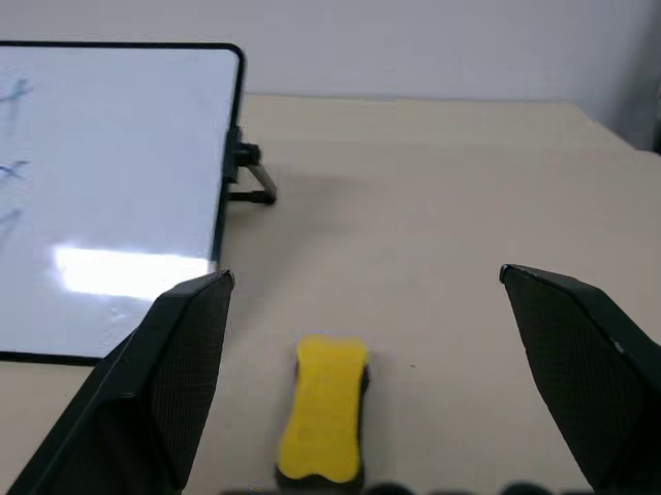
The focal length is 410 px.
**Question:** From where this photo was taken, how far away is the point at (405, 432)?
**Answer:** It's roughly 0.202m from the lens.

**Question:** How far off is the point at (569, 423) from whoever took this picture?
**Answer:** I'd estimate 0.076m.

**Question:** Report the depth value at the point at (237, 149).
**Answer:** Depth: 0.263m.

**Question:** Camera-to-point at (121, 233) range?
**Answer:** Close to 0.256m.

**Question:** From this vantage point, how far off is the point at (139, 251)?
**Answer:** Its depth is about 0.251m.

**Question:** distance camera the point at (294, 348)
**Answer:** Roughly 0.242m.

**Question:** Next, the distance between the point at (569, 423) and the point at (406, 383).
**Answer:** Close to 0.151m.

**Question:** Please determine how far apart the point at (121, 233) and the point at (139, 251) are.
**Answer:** Approximately 0.019m.

